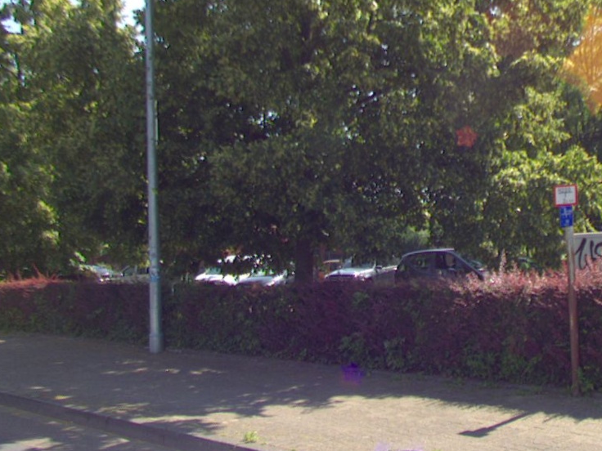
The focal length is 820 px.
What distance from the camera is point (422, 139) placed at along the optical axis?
1035 centimetres

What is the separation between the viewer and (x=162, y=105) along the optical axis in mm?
13139

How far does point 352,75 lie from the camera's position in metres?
10.0

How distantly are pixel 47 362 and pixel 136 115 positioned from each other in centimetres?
387

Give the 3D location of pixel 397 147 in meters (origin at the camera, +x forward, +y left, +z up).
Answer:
(10.44, -1.26, 0.98)

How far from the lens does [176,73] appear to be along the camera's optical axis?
1287 cm

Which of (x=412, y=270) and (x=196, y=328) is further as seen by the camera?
(x=196, y=328)

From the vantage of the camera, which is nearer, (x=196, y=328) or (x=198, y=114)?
(x=196, y=328)

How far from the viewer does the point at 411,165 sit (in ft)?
35.8

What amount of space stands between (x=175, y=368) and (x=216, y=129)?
12.0 feet

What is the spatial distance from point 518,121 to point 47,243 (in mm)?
12703

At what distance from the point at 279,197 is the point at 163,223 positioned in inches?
130

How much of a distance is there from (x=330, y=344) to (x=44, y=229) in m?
16.8

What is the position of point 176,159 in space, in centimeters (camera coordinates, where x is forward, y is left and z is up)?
(1304, 189, 99)

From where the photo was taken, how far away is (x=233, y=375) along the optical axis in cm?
1047

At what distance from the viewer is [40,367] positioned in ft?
39.9

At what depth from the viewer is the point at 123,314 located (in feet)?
46.0

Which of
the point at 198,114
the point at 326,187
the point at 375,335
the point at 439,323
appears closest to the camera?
the point at 439,323

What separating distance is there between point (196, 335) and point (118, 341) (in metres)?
2.25

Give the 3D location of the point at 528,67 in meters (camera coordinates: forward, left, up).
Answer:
(10.51, -3.00, 2.03)

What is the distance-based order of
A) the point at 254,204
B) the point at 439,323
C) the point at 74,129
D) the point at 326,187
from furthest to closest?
the point at 74,129
the point at 254,204
the point at 326,187
the point at 439,323

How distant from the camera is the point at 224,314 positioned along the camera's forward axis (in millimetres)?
11826

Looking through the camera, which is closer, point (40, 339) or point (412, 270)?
point (412, 270)
